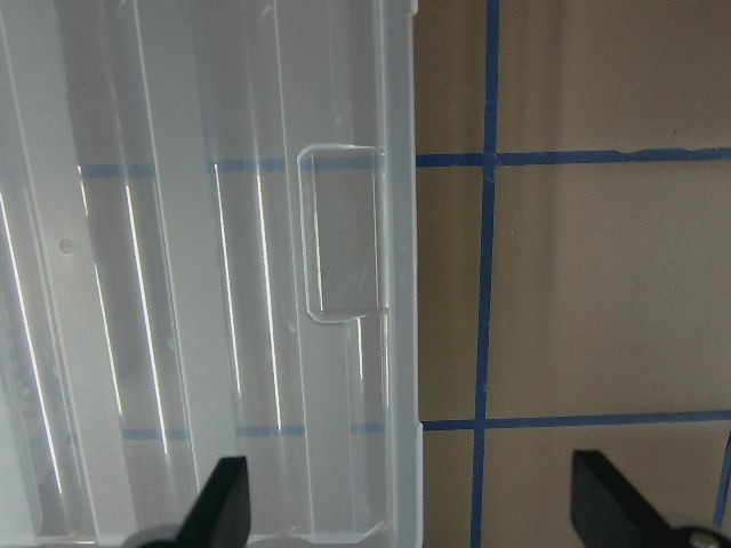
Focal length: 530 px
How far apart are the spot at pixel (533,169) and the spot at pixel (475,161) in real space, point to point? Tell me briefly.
About 48 mm apart.
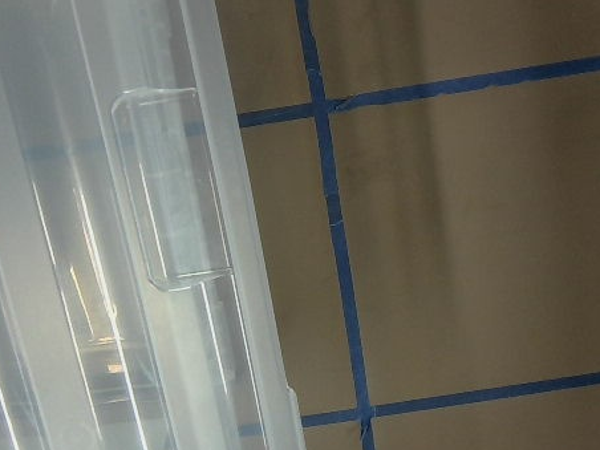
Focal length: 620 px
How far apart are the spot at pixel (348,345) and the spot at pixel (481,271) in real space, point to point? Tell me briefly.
About 116 mm apart.
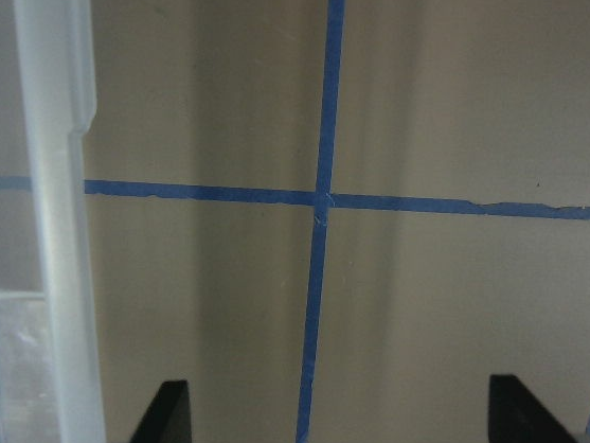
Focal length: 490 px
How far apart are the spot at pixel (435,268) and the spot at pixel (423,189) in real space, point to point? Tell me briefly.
About 61 mm apart.
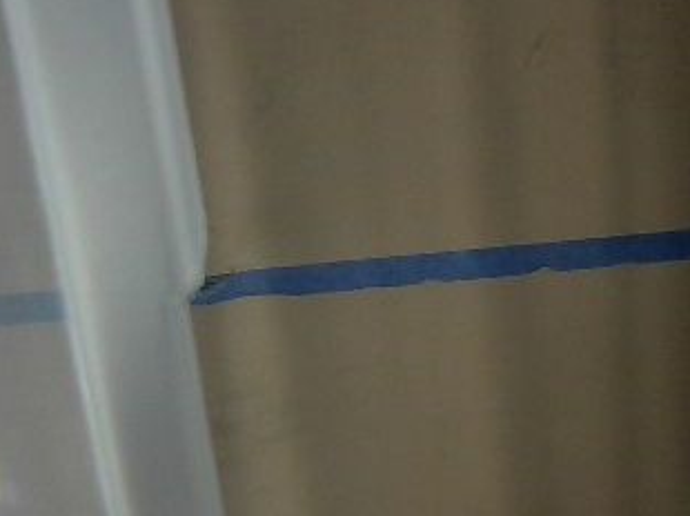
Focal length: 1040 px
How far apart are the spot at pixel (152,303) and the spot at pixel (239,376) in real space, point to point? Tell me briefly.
About 37 mm apart.
